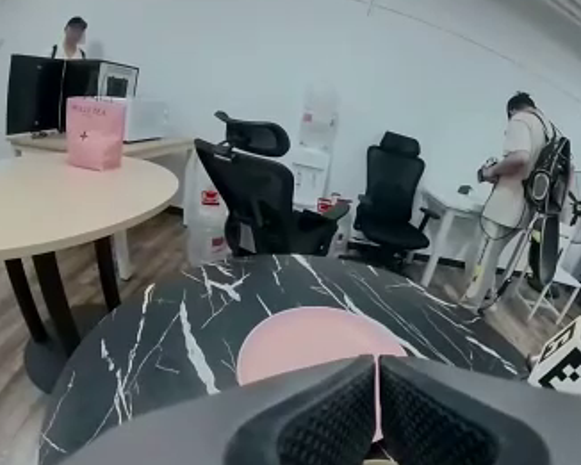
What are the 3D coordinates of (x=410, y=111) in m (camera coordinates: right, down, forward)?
(0.932, -1.006, 1.914)

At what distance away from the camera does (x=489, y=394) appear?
0.059m

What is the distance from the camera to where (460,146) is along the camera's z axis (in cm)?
193.5

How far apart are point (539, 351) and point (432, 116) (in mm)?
2037

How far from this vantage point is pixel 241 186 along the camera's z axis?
115.8 cm

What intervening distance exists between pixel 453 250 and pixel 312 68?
6.991 feet

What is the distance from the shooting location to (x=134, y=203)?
79.9 centimetres

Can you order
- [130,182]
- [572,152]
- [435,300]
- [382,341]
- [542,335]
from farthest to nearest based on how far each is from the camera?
[572,152], [542,335], [130,182], [435,300], [382,341]

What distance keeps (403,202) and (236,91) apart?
1.633 m

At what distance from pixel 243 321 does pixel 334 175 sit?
6.164ft

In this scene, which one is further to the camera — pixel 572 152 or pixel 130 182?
pixel 572 152

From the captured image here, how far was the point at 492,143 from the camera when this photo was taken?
73.64 inches

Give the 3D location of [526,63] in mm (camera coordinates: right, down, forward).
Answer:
(2018, -1598, 1561)

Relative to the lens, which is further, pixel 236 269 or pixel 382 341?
pixel 236 269

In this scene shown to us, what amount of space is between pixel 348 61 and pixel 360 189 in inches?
41.55

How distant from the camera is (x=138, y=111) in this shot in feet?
5.192

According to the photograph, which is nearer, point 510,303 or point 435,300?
point 435,300

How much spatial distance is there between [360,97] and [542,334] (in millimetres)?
2420

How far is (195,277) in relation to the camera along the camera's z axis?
57.2cm

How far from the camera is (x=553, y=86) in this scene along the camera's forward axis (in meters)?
1.564

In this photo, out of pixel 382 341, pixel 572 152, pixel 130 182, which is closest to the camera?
pixel 382 341

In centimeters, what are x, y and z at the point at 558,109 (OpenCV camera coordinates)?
(250.9, -125.5, 162.2)

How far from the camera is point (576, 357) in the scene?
0.464 ft
